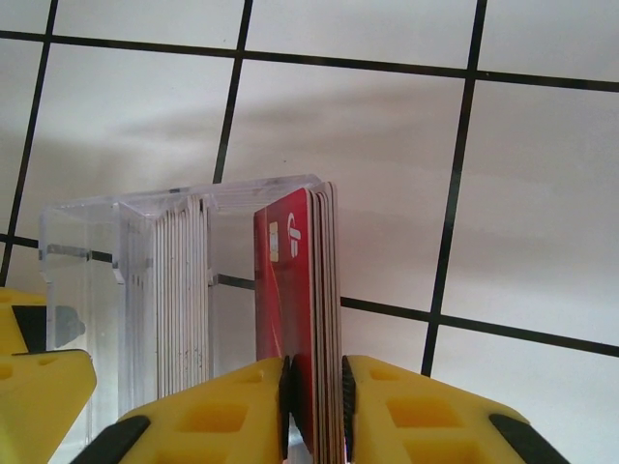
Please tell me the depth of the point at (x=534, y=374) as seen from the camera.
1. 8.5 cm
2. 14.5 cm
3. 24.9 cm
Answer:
2
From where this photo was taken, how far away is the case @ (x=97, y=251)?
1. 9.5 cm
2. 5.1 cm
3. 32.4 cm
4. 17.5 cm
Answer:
4
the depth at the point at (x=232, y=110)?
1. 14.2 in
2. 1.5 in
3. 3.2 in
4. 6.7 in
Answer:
4
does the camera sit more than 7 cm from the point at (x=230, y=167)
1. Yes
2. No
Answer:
1
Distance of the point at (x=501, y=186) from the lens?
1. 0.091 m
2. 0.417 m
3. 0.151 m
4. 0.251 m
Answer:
3
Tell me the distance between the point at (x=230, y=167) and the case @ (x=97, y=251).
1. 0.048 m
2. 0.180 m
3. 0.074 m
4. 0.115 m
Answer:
3
